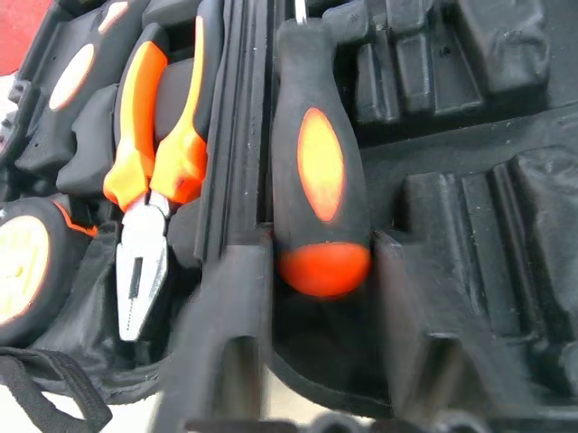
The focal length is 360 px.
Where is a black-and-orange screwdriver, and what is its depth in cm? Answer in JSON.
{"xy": [320, 200], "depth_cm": 7.7}
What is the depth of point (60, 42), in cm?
20.3
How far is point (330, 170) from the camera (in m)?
0.080
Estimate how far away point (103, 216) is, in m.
0.148
